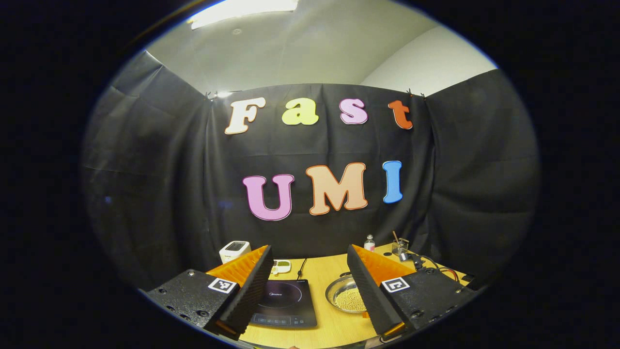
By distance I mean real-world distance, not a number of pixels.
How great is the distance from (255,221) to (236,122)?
71.6 centimetres

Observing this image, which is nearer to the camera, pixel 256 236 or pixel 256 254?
pixel 256 254

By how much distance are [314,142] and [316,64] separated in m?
1.655

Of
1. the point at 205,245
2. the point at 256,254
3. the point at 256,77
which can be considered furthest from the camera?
the point at 256,77

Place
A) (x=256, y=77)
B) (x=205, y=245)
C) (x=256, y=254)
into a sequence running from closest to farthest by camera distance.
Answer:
(x=256, y=254)
(x=205, y=245)
(x=256, y=77)

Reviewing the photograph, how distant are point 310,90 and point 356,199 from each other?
0.855 metres

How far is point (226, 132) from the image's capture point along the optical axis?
0.862 m

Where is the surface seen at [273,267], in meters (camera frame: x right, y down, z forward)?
(-0.195, 0.553, 0.694)

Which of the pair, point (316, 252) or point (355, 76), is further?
point (355, 76)

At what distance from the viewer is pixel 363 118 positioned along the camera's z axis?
2.907 feet

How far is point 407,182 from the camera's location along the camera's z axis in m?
0.871

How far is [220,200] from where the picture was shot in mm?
828

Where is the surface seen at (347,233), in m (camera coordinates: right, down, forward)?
(0.225, 0.377, 0.848)

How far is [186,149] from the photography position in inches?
27.59

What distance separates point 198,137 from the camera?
795 mm

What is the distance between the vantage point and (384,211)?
864 mm

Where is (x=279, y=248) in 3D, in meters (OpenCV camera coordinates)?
(-0.182, 0.489, 0.833)

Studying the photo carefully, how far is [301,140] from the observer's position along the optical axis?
85.8 centimetres

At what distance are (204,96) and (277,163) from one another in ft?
2.837

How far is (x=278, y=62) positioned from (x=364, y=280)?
231.9cm

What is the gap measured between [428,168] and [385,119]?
0.504 meters

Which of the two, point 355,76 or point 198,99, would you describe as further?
point 355,76

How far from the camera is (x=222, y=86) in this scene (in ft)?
5.652
